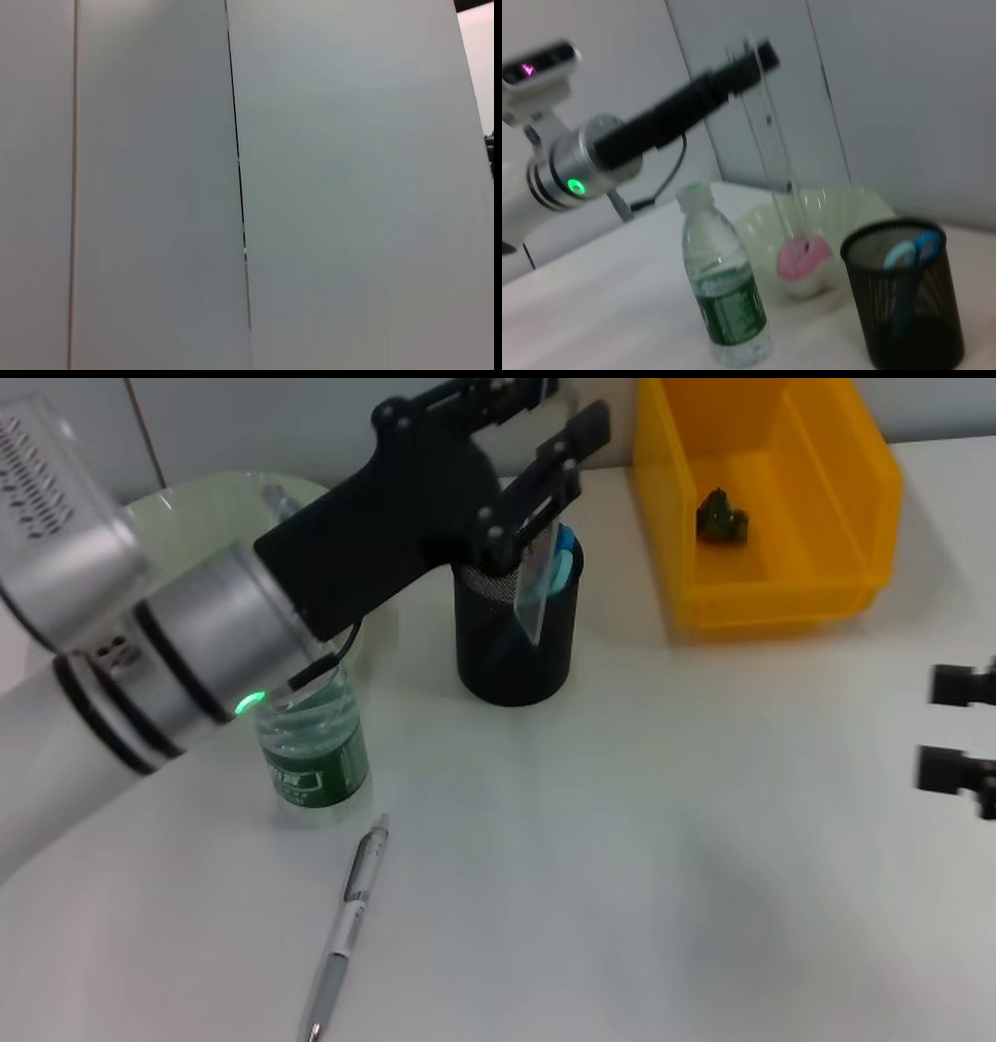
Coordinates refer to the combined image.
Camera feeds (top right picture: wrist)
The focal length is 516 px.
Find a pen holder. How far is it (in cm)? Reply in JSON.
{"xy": [906, 310], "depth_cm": 40.0}
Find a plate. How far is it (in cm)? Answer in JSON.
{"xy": [860, 202], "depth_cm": 64.7}
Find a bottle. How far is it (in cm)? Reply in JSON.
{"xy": [725, 294], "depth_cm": 46.7}
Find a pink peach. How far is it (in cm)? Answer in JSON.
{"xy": [806, 260], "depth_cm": 55.3}
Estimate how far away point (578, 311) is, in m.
0.703
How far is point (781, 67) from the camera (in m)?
0.775
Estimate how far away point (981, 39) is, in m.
0.506
